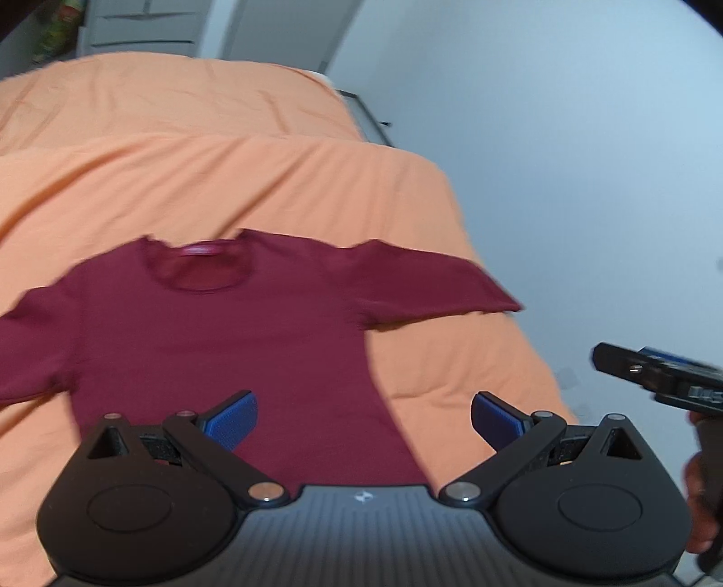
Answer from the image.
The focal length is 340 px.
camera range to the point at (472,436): 48.4 centimetres
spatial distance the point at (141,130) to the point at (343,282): 76.6 centimetres
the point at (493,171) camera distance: 156.8 centimetres
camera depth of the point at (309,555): 4.5 centimetres
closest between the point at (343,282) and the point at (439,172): the point at (343,282)
